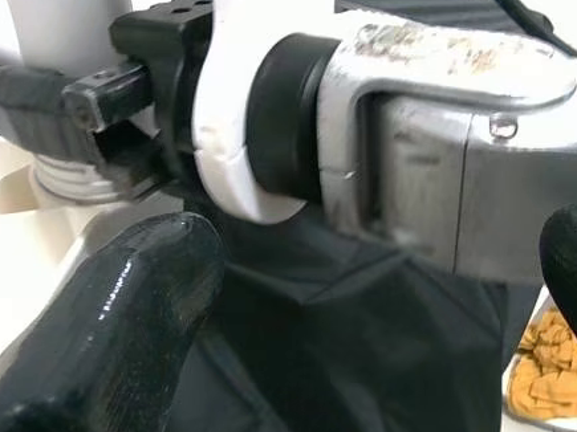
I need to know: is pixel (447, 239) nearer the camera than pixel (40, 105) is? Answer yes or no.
yes
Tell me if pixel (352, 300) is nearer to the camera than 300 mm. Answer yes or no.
yes
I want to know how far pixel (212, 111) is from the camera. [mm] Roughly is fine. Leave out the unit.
134
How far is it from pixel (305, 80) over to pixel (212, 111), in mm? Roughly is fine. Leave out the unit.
25
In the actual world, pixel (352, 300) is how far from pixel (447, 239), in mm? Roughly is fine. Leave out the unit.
76
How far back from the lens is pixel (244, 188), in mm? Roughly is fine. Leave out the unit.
146
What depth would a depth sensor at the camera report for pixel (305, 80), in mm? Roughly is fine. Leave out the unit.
126
